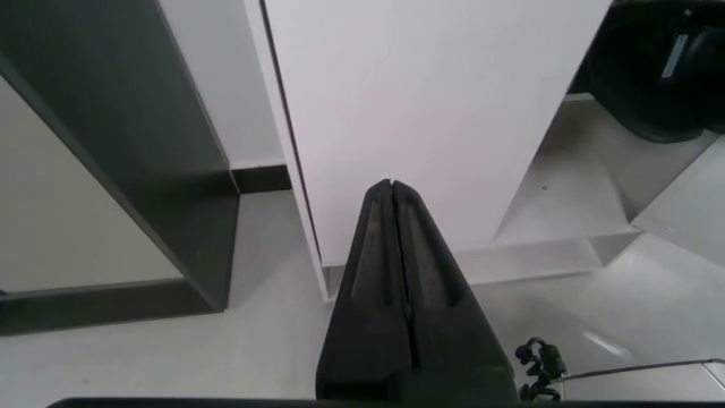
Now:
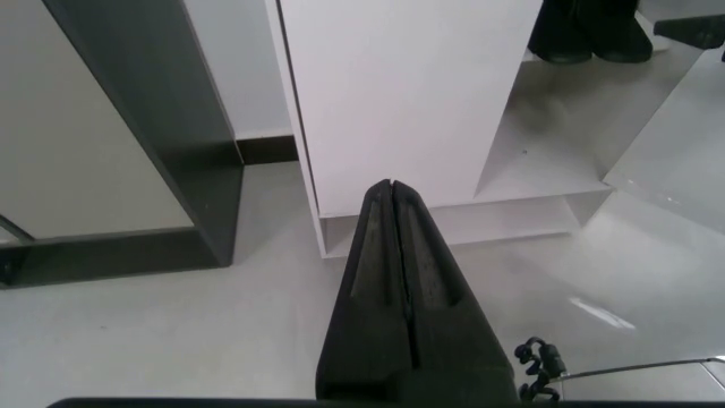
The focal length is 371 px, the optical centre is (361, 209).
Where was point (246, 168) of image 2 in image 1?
[242, 197]
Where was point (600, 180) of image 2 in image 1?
[629, 223]
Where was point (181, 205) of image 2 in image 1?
[168, 258]
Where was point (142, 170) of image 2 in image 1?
[121, 226]
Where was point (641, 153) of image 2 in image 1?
[679, 198]
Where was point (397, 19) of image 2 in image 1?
[415, 68]
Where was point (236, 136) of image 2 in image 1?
[231, 165]
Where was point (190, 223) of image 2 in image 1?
[179, 275]
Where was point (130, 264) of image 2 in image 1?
[115, 310]
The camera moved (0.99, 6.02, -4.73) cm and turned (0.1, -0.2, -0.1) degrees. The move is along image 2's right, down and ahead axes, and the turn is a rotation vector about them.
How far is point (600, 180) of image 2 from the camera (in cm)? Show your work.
In image 1: (629, 223)
Lens distortion: small
Without the rotation = (629, 223) rotated by (-0.1, 0.2, 0.1) degrees = (631, 224)
Shift in y = 224 - 180 = 44 px
Pixels from centre = 224 - 209 = 15 px
Depth = (focal length * move down - pixels from centre * move ahead) / shift = (371 * 6.02 - 15 * (-4.73)) / 44 = (2233.42 - (-70.95)) / 44 = 2304.37 / 44 = 52.4 cm
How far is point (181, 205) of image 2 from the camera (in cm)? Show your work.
In image 1: (168, 258)
Lens distortion: small
Without the rotation = (168, 258) rotated by (-0.1, 0.2, 0.1) degrees = (170, 258)
Shift in y = 258 - 205 = 53 px
Pixels from centre = 258 - 209 = 49 px
Depth = (focal length * move down - pixels from centre * move ahead) / shift = (371 * 6.02 - 49 * (-4.73)) / 53 = (2233.42 - (-231.77)) / 53 = 2465.19 / 53 = 46.5 cm
